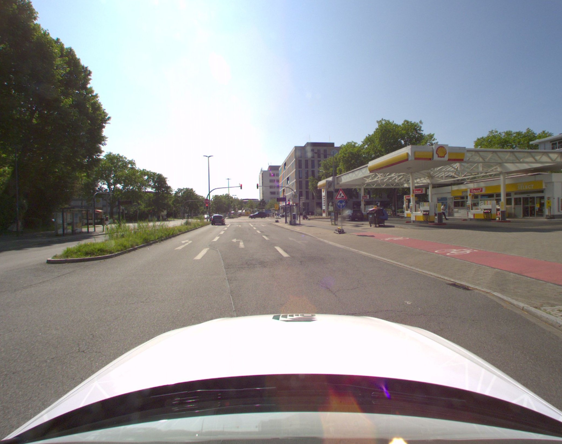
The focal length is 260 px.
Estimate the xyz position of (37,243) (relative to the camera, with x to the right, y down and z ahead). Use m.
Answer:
(-15.95, 1.36, 17.95)

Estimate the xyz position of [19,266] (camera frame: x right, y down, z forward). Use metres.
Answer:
(-8.25, 1.38, 8.68)

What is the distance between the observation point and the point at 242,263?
8.24 meters

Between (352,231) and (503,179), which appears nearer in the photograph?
(352,231)

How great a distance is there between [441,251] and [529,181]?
84.2 ft

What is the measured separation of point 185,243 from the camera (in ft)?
47.0

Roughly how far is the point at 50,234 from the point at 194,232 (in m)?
14.7

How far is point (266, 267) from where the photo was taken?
7622mm

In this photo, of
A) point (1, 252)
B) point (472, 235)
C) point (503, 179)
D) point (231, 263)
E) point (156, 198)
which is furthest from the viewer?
point (156, 198)

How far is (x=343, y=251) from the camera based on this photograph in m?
10.6

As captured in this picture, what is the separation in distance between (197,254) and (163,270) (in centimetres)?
282

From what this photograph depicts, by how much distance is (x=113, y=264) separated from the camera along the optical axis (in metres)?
8.40

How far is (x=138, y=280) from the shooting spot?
20.9 feet

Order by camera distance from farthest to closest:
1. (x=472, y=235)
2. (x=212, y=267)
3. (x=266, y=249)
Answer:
(x=472, y=235) → (x=266, y=249) → (x=212, y=267)

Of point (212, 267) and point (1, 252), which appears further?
point (1, 252)

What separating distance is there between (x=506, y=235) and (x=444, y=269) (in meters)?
8.22

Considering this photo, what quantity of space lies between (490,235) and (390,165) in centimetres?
1061

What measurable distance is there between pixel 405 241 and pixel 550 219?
21.6 metres

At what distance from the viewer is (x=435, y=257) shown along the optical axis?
836 cm

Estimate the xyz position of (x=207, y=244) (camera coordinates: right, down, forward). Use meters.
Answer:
(-3.69, 1.13, 13.51)

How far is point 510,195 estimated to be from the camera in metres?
32.5

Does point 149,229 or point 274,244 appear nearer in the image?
point 274,244

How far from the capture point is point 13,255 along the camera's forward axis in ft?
40.5
